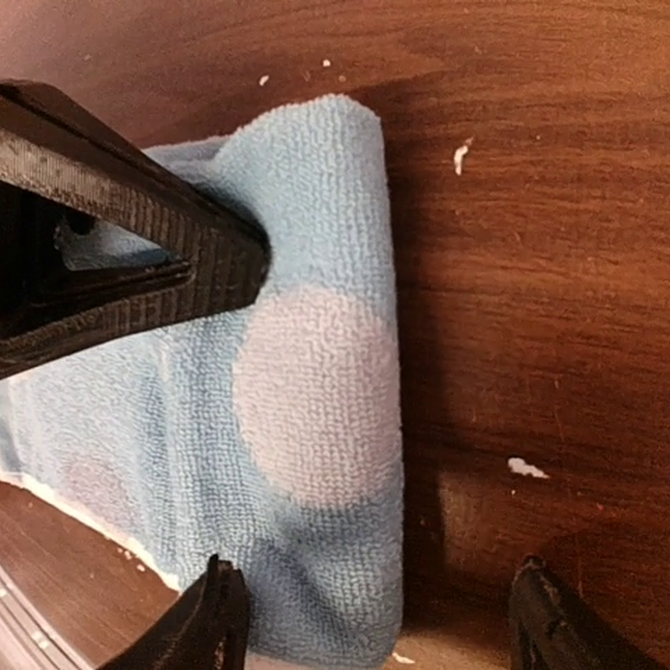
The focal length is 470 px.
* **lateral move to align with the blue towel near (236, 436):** 1.3 inches left
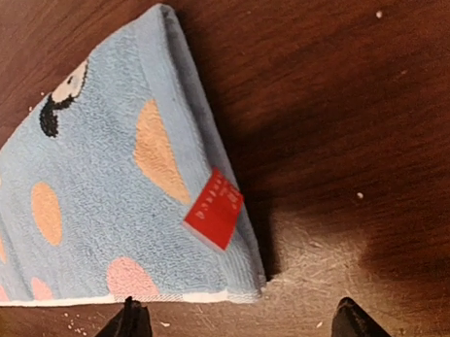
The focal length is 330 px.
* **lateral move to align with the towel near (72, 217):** 3.8 inches left
